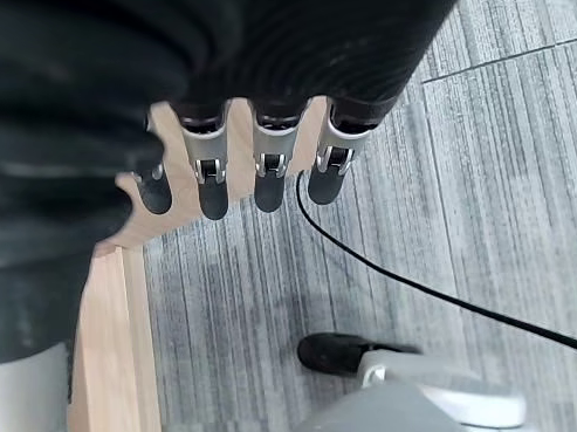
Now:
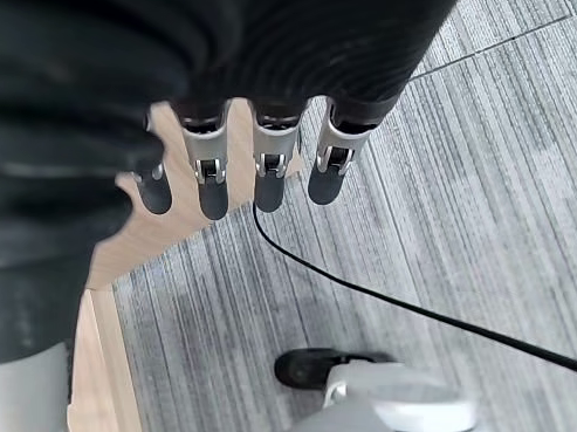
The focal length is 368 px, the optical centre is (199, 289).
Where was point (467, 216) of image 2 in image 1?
[522, 215]
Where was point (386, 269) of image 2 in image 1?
[428, 262]
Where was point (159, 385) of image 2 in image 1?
[179, 352]
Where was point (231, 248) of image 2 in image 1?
[268, 222]
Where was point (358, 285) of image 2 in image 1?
[397, 274]
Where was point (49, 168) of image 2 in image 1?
on the gripper
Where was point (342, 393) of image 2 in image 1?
[380, 377]
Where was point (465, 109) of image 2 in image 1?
[536, 103]
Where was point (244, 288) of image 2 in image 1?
[276, 265]
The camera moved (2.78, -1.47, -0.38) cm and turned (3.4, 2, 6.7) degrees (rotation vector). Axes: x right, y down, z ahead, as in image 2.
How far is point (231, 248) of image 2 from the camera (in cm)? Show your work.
Match in image 1: (268, 222)
Lens distortion: small
With the camera's turn undone = (268, 222) rotated by (-3.4, -2, -6.7) degrees = (247, 238)
Parallax in x = 247 - 231 = 16 px
Pixels from centre = 247 - 199 = 48 px
Depth = (focal length * move right - pixels from centre * move ahead) / parallax = (368 * 2.78 - 48 * (-0.38)) / 16 = (1023.04 - (-18.24)) / 16 = 1041.28 / 16 = 65.1 cm
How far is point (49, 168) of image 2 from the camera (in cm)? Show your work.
Match in image 1: it moves with the camera, so can't triangulate
Depth: about 5.3 cm
